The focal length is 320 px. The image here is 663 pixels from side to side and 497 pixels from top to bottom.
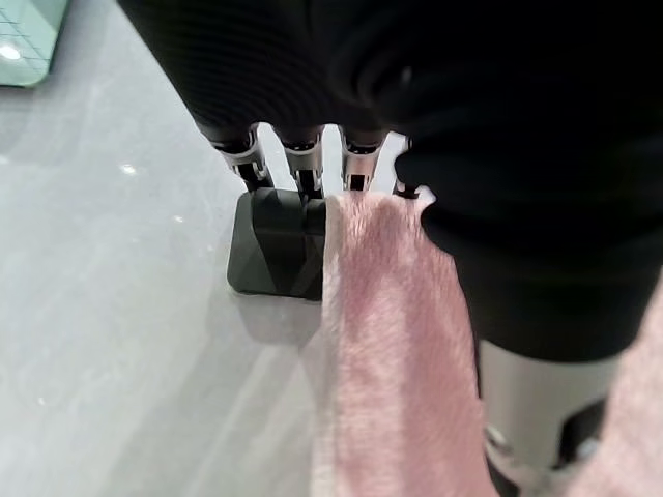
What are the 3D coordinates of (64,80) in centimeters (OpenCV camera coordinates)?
(-20.0, -13.9, 23.5)

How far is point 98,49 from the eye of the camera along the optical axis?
24.2 centimetres

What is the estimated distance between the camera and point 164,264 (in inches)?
8.47

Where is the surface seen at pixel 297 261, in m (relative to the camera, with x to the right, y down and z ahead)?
(-0.025, -0.004, 0.204)

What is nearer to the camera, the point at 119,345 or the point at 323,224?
the point at 323,224

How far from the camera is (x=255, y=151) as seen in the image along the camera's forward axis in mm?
131

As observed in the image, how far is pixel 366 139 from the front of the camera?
0.115m

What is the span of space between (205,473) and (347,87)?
219mm

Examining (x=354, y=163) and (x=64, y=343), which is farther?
(x=64, y=343)

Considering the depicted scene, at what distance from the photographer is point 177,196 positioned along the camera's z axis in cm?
22.5

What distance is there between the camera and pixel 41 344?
0.653 feet

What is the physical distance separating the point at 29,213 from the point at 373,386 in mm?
251

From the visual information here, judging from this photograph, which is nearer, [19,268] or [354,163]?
[354,163]

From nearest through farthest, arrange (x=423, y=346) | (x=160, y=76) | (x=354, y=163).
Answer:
1. (x=354, y=163)
2. (x=423, y=346)
3. (x=160, y=76)

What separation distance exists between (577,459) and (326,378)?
0.136m

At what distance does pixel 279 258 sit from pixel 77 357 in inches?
5.44

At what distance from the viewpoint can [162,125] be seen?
234mm

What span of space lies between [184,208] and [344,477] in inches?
7.79

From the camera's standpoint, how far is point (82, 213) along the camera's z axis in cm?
21.7

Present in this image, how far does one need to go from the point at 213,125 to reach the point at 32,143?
23.2cm

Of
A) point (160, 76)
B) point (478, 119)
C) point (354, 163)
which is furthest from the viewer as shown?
point (160, 76)

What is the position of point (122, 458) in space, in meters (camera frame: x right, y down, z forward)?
(-0.126, 0.112, 0.190)

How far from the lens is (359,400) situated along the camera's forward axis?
0.186 metres
